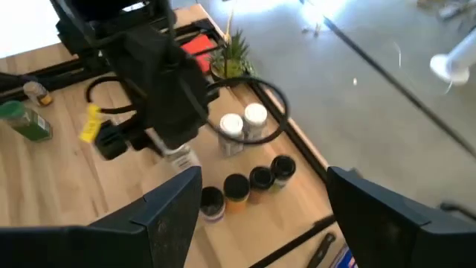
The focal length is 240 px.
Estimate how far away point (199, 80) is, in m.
0.23
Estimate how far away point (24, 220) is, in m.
0.49
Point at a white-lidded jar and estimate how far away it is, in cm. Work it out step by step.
Position in the image: (255, 116)
Endpoints: (245, 121), (265, 121)
Span in pixels = 265 - 245 = 20 px
Physical span ≈ 4.1 cm
Depth = focal length × physical span / span in pixels = 240 × 4.1 / 20 = 49.2 cm
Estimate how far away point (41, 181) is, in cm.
53.3
